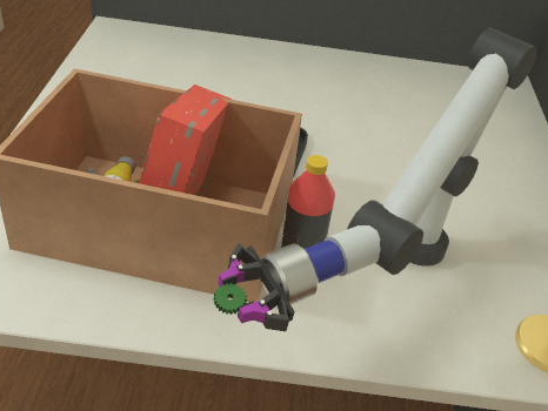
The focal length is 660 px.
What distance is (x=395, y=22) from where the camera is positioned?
156.3 centimetres

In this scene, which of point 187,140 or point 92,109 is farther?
point 92,109

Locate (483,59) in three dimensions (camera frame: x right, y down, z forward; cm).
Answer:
(28.5, -19.9, 89.5)

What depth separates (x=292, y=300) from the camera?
2.303 feet

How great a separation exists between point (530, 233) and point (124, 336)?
2.323 feet

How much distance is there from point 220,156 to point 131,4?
0.667 meters

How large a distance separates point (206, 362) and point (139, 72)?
77.3 centimetres

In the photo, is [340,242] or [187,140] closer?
[340,242]

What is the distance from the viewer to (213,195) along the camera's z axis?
1.137m

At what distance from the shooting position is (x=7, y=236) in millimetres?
982

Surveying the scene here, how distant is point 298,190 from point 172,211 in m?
0.185

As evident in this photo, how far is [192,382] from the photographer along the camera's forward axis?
1828mm

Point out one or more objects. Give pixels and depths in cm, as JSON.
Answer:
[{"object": "bottle", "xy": [309, 206], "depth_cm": 94.5}, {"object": "box", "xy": [185, 141], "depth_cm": 89.8}, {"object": "gear", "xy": [229, 292], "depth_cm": 69.6}]

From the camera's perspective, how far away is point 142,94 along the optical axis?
1081 mm

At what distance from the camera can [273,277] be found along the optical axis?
710 millimetres

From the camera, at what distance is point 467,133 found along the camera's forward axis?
83.5cm

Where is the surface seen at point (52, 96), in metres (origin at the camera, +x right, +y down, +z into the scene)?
(-0.337, -0.165, 1.018)

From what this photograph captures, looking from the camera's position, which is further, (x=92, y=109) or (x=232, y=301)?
(x=92, y=109)
